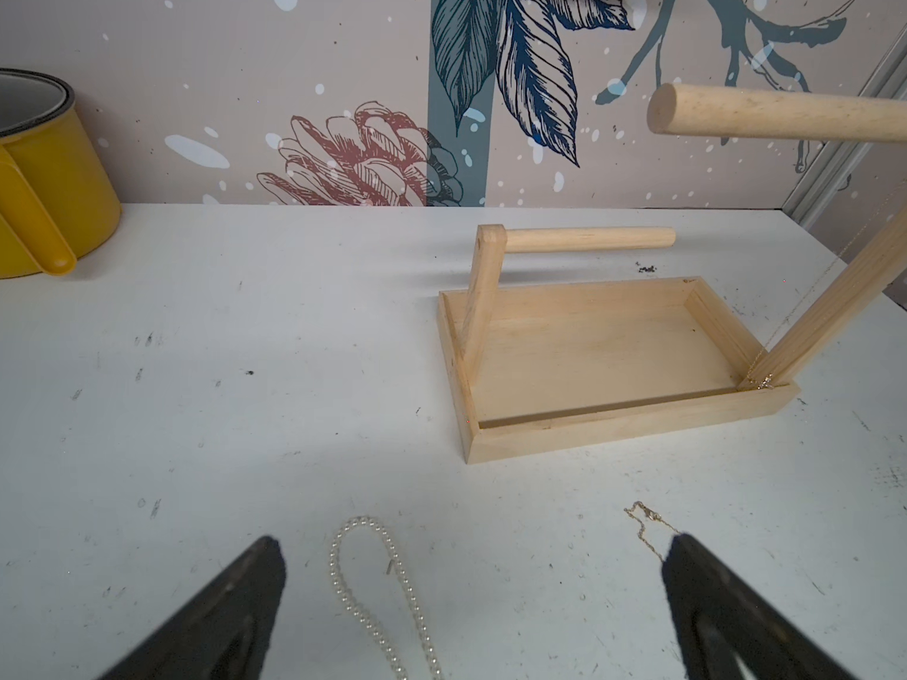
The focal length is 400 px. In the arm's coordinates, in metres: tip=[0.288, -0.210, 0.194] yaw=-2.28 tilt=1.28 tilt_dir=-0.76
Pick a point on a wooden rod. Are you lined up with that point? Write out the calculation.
Wooden rod: at (716, 111)
Going straight down, the gripper lands at: (424, 679)
Offset right in the picture ≈ 0.092 m
Offset up in the picture ≈ 0.140 m
Picture right, in the arm's axes = (cos(yaw), sin(yaw)) = (cos(-2.28), sin(-2.28)) = (-0.651, -0.759)
Picture up, in the arm's axes = (-sin(yaw), cos(yaw)) = (0.759, -0.651)
Move = offset right × picture right + offset up × picture up = 0.092 × (-0.651, -0.759) + 0.140 × (0.759, -0.651) = (0.046, -0.161) m
Goal = tip + move = (0.288, -0.210) + (0.046, -0.161) = (0.334, -0.371) m
Distance to move = √(0.046² + (-0.161)²) = 0.167 m
Lined up (within 0.02 m)? 0.167 ≥ 0.02, so no
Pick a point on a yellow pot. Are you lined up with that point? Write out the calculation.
Yellow pot: at (12, 200)
Going straight down, the gripper lands at: (424, 679)
Offset right in the picture ≈ -0.348 m
Offset up in the picture ≈ 0.256 m
Picture right, in the arm's axes = (cos(yaw), sin(yaw)) = (cos(-2.28), sin(-2.28)) = (-0.651, -0.759)
Picture up, in the arm's axes = (-sin(yaw), cos(yaw)) = (0.759, -0.651)
Move = offset right × picture right + offset up × picture up = -0.348 × (-0.651, -0.759) + 0.256 × (0.759, -0.651) = (0.421, 0.097) m
Goal = tip + move = (0.288, -0.210) + (0.421, 0.097) = (0.709, -0.113) m
Distance to move = √(0.421² + 0.097²) = 0.432 m
Lined up (within 0.02 m)? 0.432 ≥ 0.02, so no
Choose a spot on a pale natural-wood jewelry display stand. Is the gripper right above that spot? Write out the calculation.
Pale natural-wood jewelry display stand: at (578, 364)
Going straight down, the gripper lands at: (424, 679)
Offset right in the picture ≈ 0.131 m
Offset up in the picture ≈ 0.224 m
Picture right, in the arm's axes = (cos(yaw), sin(yaw)) = (cos(-2.28), sin(-2.28)) = (-0.651, -0.759)
Picture up, in the arm's axes = (-sin(yaw), cos(yaw)) = (0.759, -0.651)
Move = offset right × picture right + offset up × picture up = 0.131 × (-0.651, -0.759) + 0.224 × (0.759, -0.651) = (0.085, -0.245) m
Goal = tip + move = (0.288, -0.210) + (0.085, -0.245) = (0.373, -0.455) m
Distance to move = √(0.085² + (-0.245)²) = 0.259 m
Lined up (within 0.02 m)? 0.259 ≥ 0.02, so no
